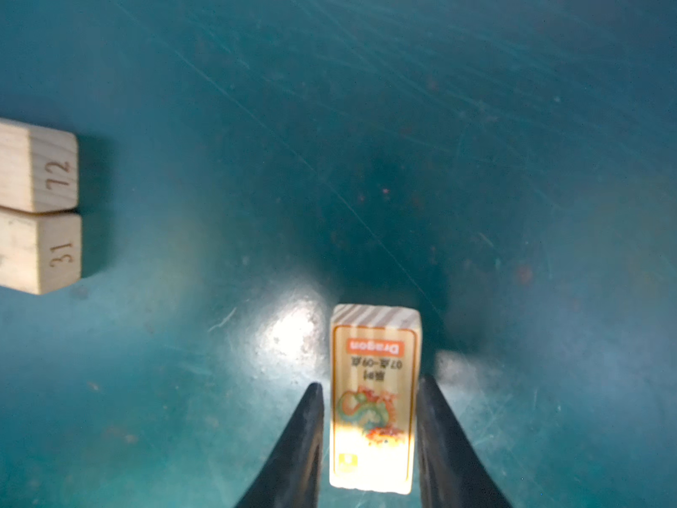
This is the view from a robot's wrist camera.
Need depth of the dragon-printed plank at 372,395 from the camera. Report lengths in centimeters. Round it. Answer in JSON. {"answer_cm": 9}
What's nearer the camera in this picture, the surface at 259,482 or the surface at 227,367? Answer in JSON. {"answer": "surface at 259,482"}
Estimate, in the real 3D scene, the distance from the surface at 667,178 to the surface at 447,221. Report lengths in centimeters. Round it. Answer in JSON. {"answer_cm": 7}
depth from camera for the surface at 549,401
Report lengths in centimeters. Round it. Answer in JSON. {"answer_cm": 10}
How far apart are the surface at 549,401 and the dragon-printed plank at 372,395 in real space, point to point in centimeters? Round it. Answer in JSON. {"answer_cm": 7}
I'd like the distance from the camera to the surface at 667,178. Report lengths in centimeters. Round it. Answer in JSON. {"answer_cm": 8}
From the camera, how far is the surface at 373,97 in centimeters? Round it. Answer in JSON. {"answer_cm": 9}
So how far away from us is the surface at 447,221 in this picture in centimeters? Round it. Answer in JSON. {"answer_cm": 9}
